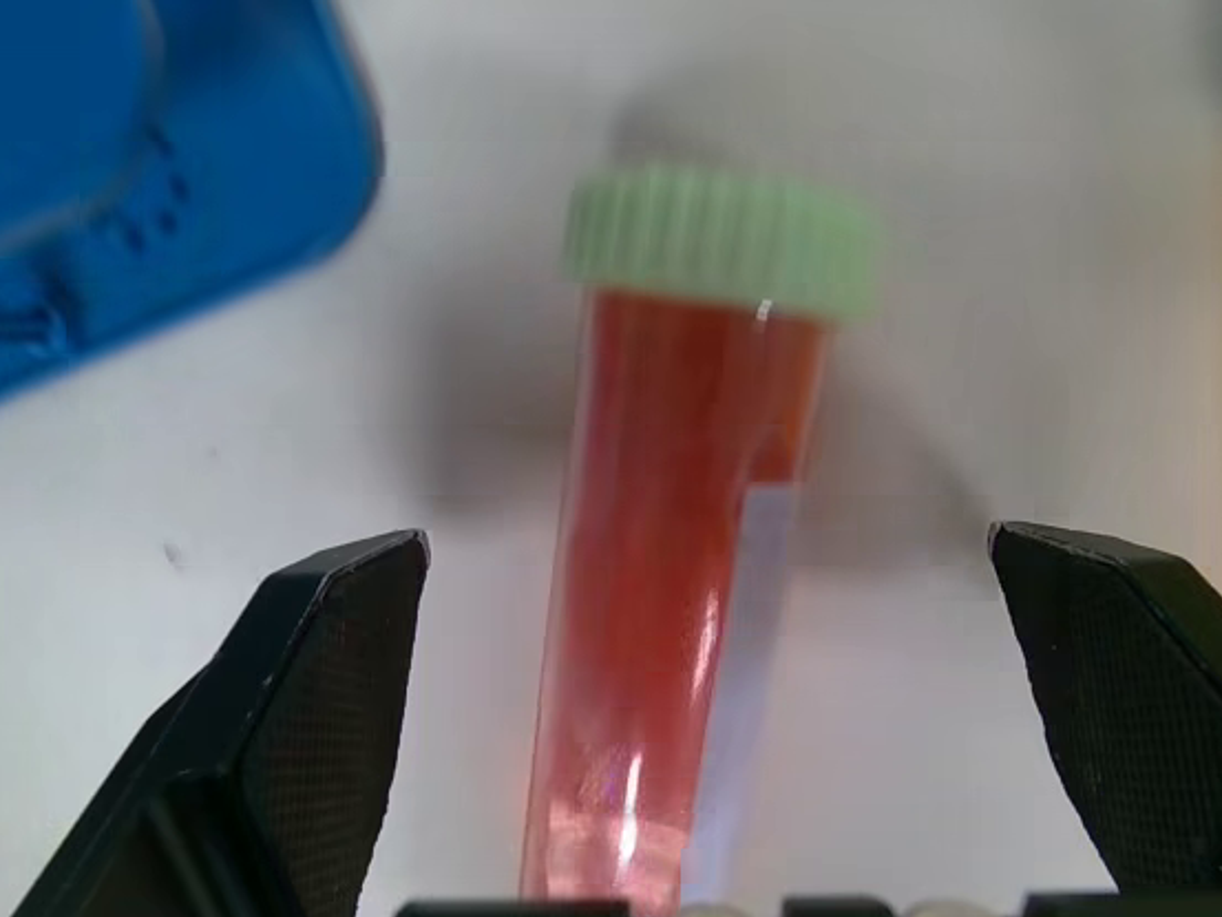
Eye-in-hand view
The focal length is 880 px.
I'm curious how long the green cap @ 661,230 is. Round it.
3 centimetres.

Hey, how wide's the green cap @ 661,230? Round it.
1 centimetre.

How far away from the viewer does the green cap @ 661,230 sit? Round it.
8 centimetres.

